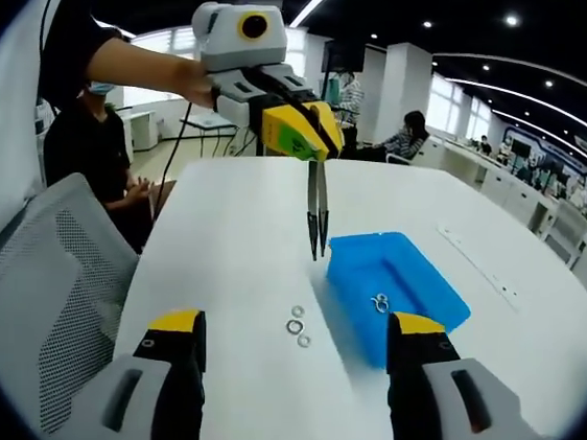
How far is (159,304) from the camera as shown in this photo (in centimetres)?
21.0

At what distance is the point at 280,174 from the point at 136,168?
9.740 ft

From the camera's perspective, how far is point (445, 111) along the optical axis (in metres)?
3.976

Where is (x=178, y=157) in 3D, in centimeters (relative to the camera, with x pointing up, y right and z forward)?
(94.1, -175.9, 293.8)

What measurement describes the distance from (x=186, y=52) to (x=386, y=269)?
15.832 feet

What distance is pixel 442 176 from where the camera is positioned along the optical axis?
85.1cm

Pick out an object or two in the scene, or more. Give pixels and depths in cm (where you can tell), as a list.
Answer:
- mesh chair (47, 285)
- blue container (427, 287): 23.6 cm
- seated person (89, 138)
- white power strip (482, 263): 31.9 cm

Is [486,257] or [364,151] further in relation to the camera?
[364,151]

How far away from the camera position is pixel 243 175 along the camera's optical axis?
566 millimetres

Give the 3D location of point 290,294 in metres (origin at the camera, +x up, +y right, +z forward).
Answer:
(-0.089, -0.003, 0.255)

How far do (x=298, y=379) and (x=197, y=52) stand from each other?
4.827 m

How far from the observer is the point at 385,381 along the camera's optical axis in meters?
0.158

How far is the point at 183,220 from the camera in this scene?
1.186 feet

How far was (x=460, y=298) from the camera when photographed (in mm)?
187

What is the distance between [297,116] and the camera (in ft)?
0.422

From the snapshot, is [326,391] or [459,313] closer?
[326,391]

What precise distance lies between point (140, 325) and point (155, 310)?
0.088ft

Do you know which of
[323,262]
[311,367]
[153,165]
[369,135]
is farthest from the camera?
[369,135]
